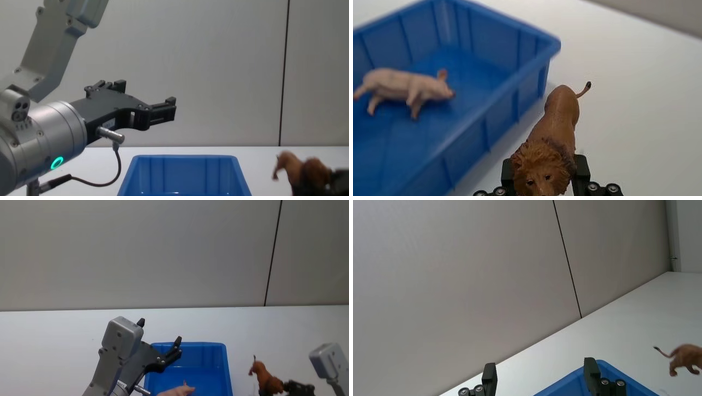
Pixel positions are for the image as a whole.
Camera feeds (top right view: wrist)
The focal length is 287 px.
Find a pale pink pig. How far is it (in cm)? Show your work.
Location: (403, 85)
Edge pixels: (353, 91), (454, 95)
Apparent span = sqrt((454 - 353)^2 + (95 - 91)^2) = 101 px
Real span ≈ 9.7 cm
Distance = focal length * real span / apparent span = 287 * 9.7 / 101 = 27.6 cm
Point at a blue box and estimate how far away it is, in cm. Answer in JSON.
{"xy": [501, 17], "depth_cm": 33.0}
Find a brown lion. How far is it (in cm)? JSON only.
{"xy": [549, 138], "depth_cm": 15.7}
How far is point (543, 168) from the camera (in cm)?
14.8
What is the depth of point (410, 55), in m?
0.348
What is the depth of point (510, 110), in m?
0.281
